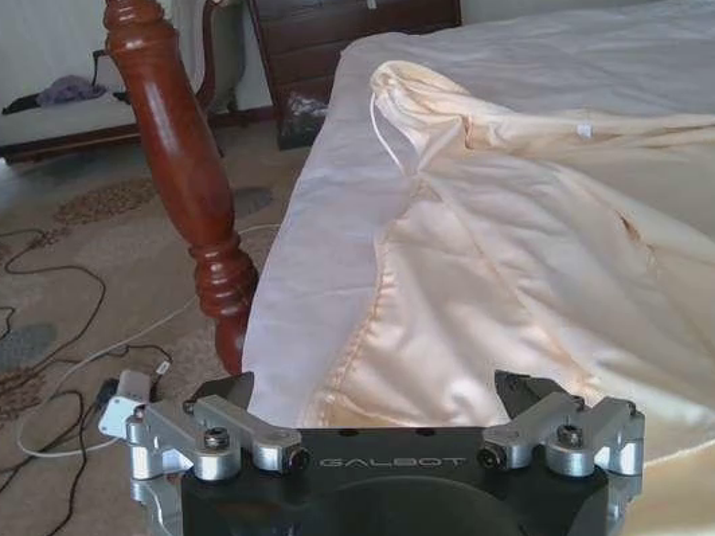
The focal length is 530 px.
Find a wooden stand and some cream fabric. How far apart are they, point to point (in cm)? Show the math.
Wooden stand: at (188, 173), depth ≈ 71.0 cm
Cream fabric: at (585, 250), depth ≈ 40.1 cm
Difference across the image ≈ 40.9 cm
Depth difference = 71.0 − 40.1 = 30.9 cm
Distance = √(difference across the image² + depth difference²) = √(40.9² + 30.9²) = 51.3 cm
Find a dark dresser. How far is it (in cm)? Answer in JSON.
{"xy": [308, 11], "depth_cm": 295.0}
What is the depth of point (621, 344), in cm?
31.8
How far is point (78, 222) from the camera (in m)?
2.576
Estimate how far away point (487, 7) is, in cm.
335.1
